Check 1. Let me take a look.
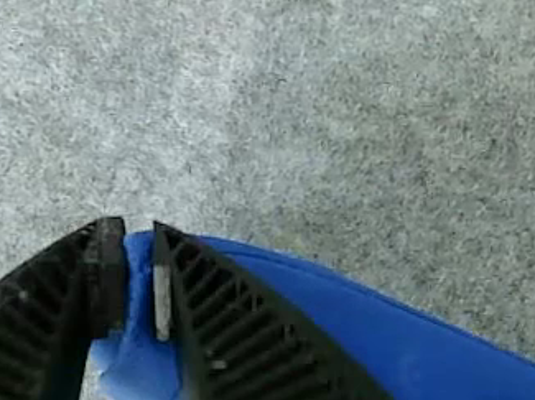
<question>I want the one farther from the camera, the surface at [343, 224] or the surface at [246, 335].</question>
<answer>The surface at [343, 224].</answer>
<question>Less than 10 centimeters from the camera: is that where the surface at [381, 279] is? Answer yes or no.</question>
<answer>No.</answer>
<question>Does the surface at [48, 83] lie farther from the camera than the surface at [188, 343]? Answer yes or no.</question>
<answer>Yes.</answer>
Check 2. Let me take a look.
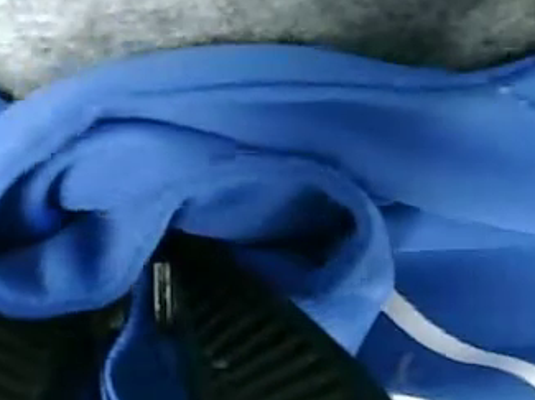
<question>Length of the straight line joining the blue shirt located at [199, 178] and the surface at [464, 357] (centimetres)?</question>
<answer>7.4 centimeters.</answer>
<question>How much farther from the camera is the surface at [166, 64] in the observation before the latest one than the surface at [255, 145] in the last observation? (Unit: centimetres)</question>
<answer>12.3 centimeters.</answer>
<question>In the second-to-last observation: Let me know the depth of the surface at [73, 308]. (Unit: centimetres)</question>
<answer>11.0 centimeters.</answer>
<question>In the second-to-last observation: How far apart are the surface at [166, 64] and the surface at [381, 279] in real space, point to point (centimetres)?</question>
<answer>9.6 centimeters.</answer>
